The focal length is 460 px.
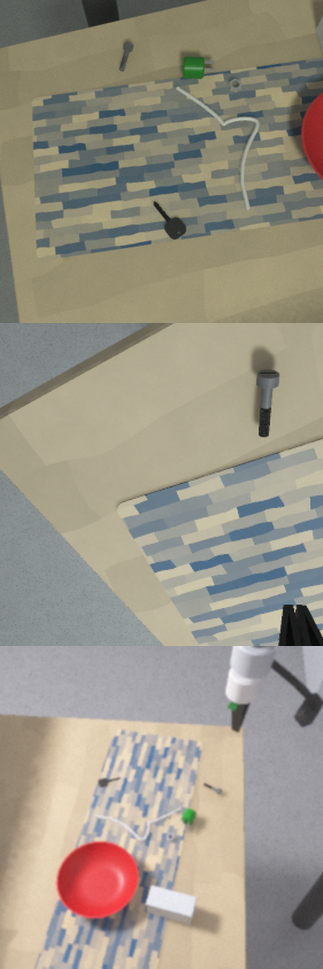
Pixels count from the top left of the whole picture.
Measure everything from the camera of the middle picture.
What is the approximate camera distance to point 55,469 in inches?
14.57

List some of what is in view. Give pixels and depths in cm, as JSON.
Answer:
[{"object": "bolt", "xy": [267, 382], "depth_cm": 30.0}]

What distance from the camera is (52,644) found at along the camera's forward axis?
6.525ft

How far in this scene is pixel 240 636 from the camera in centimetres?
46.9

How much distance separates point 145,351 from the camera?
1.022 feet

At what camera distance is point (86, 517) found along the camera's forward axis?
15.58 inches

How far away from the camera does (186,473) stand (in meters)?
0.363

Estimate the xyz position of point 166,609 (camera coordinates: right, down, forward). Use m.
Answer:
(0.005, 0.125, 0.455)

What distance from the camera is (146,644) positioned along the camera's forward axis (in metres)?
1.953

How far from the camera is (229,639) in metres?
0.474
